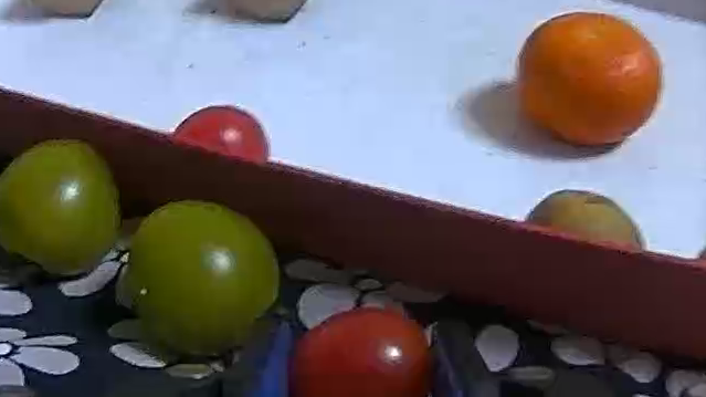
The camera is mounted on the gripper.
To make space for a caption beside the red tomato at [362, 371], away from the small orange at [590, 76], should the image be padded on the left or right edge?
(A) right
(B) left
B
Setting something down next to the small orange at [590, 76] but not between the red tomato at [362, 371] and the small orange at [590, 76], which side of the small orange at [590, 76] should it go, right or left?
(A) left
(B) right
B
If a depth image from this camera shows near things brighter, would the red tomato at [362, 371] appear darker than the small orange at [590, 76]?
(A) yes
(B) no
B
